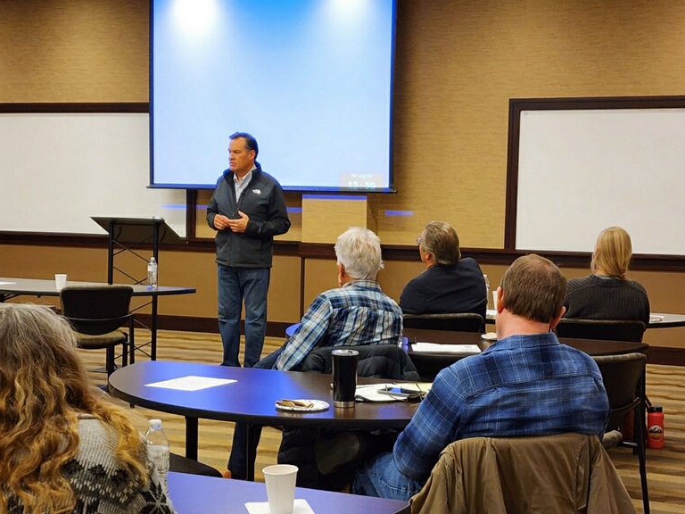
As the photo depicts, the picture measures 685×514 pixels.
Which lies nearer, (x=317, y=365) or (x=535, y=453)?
(x=535, y=453)

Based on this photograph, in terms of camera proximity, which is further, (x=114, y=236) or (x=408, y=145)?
(x=408, y=145)

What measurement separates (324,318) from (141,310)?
6.29 m

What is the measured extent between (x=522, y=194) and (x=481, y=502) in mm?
6162

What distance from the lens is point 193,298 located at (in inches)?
358

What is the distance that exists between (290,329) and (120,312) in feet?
7.79

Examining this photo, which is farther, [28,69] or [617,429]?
[28,69]

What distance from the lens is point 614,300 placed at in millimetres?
4623

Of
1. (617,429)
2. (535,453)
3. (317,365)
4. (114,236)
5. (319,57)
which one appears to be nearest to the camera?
(535,453)

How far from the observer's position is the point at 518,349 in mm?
2240

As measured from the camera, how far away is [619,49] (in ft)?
25.5

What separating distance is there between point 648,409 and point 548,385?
313 centimetres

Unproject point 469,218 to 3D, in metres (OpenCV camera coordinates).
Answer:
(1.18, -0.36, 8.20)

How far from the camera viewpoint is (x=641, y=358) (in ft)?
11.4

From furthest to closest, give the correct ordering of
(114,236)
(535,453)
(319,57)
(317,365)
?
(319,57) → (114,236) → (317,365) → (535,453)

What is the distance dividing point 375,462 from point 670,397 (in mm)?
4335

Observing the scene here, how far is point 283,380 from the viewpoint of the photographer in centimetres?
310

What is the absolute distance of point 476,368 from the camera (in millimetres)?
2221

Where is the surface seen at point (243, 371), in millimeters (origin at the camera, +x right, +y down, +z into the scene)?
(-365, 425, 3269)

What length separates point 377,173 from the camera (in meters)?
8.16

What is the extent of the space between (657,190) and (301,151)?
323 centimetres

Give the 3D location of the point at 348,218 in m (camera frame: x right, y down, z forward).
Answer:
(0.05, -0.36, 8.24)

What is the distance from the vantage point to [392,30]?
8.01 metres
